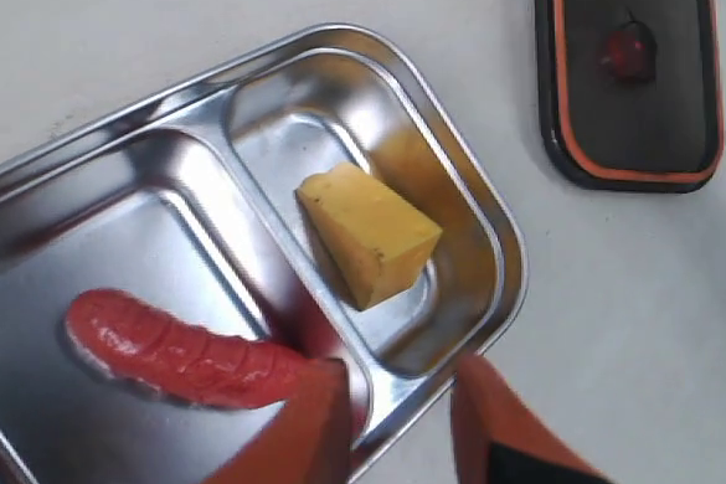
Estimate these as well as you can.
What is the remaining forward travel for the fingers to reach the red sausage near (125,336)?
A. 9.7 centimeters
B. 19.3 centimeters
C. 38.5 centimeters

A

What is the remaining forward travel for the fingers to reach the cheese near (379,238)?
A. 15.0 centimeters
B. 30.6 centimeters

A

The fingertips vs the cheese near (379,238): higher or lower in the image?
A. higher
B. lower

B

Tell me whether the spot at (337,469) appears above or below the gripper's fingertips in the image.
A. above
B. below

B

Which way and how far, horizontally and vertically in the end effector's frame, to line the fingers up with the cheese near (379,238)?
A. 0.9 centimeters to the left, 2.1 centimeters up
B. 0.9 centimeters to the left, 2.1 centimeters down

B

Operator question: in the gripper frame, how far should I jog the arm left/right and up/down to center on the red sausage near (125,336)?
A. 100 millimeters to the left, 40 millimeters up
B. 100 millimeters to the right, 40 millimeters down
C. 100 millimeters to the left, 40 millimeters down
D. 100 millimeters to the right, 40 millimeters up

C

